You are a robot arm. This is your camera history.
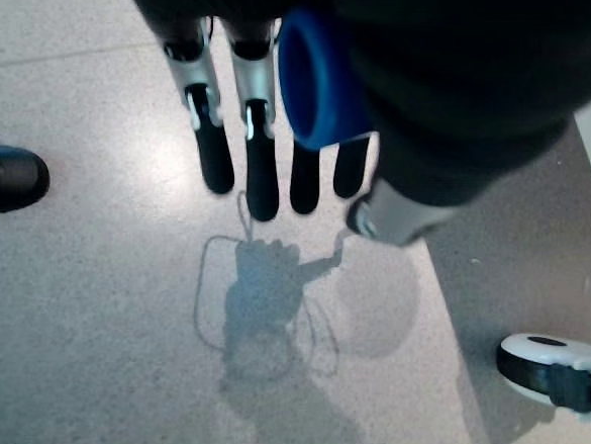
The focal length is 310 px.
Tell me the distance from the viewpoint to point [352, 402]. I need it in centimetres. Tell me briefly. Maybe 36.0 centimeters.
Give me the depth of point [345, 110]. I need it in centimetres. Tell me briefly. 10.1 centimeters or so.
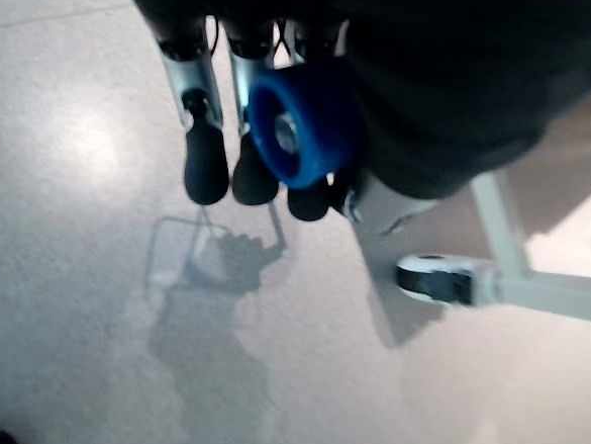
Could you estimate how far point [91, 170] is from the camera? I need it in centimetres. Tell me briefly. Close to 37.4 centimeters.
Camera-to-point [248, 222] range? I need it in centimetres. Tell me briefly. 43.7 centimeters or so.
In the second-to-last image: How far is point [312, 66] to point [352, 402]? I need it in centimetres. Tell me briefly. 37.3 centimeters
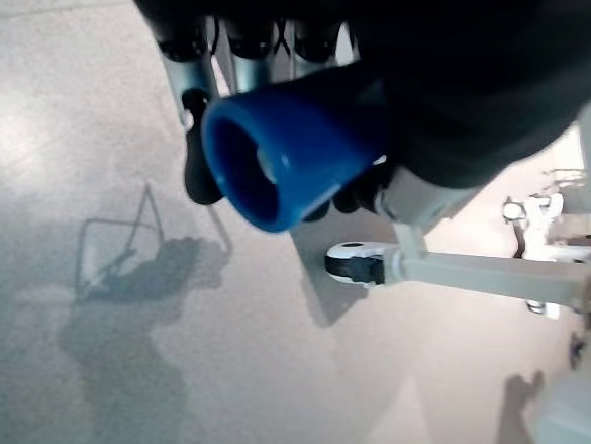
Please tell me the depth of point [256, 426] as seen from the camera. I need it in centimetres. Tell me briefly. I'd say 51.3 centimeters.
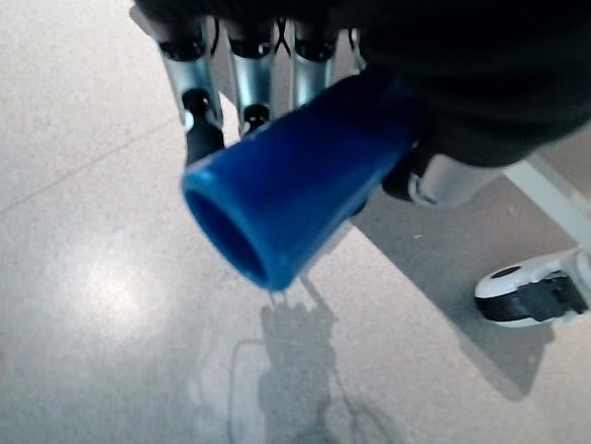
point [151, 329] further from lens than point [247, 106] Yes.
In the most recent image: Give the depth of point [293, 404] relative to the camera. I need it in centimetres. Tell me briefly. 33.6 centimeters, roughly.
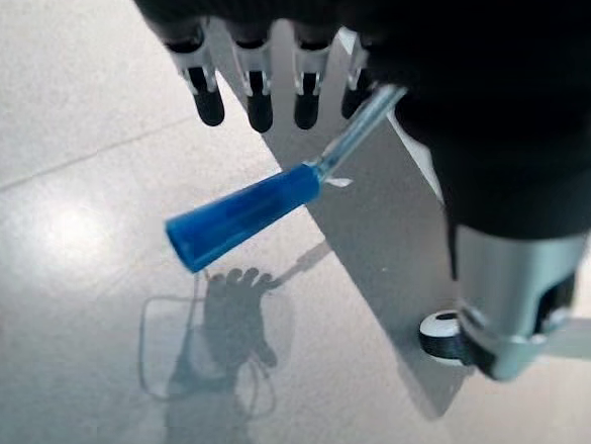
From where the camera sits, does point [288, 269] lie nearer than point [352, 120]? No.
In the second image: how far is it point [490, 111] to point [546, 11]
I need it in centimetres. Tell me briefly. It comes to 1.8 centimeters.
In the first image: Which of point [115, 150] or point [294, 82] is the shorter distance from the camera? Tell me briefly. Point [294, 82] is in front.
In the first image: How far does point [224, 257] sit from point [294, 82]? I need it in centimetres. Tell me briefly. I'd say 26.9 centimeters.
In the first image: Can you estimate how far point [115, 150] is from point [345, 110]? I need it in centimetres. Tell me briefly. Just about 32.7 centimeters.
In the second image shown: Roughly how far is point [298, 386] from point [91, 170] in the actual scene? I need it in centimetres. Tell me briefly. Estimated: 39.4 centimeters.
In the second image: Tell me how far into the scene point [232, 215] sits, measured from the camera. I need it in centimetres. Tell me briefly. Roughly 43.0 centimeters from the viewpoint.
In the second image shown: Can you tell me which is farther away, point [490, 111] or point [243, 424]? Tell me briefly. Point [243, 424] is further.
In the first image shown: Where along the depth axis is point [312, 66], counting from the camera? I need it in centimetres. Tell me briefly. Its depth is about 9.9 centimeters.
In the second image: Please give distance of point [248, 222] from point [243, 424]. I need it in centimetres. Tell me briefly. About 27.7 centimeters.
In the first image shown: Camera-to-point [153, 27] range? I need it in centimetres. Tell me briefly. Point [153, 27] sits about 8.9 centimeters away.
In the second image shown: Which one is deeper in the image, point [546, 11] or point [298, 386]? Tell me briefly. I think point [298, 386].
